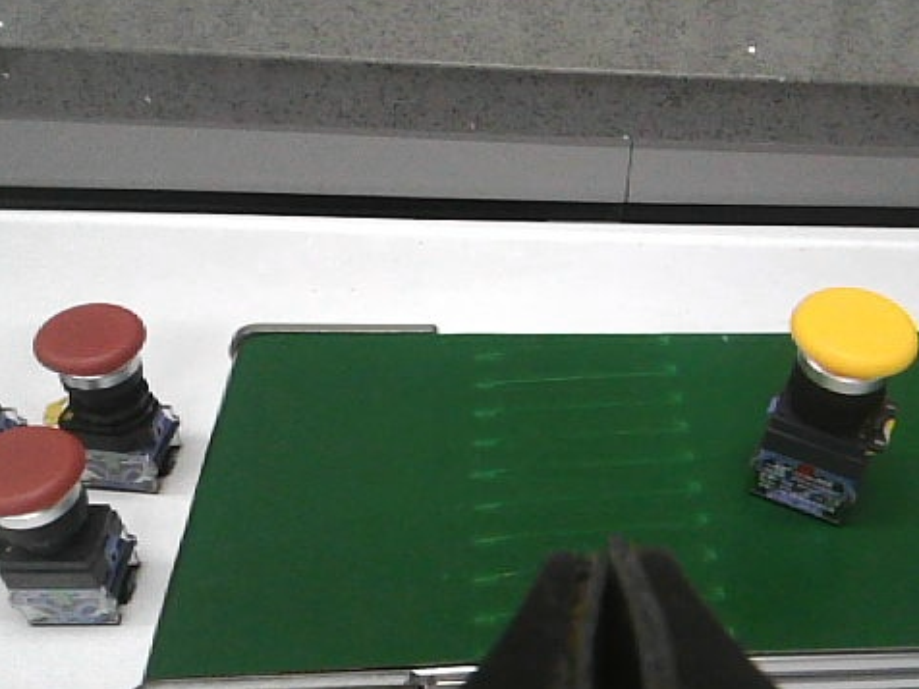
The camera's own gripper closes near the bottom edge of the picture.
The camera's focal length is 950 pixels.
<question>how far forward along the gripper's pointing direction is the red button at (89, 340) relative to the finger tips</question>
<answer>24.8 centimetres</answer>
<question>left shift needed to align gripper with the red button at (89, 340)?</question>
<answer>yes</answer>
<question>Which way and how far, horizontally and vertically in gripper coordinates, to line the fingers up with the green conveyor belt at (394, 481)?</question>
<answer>left by 6.8 centimetres, down by 7.1 centimetres</answer>
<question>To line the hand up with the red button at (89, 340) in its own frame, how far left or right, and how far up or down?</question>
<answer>left by 18.7 centimetres, down by 3.3 centimetres</answer>
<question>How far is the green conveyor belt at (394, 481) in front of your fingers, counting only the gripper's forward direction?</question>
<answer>20.3 centimetres</answer>
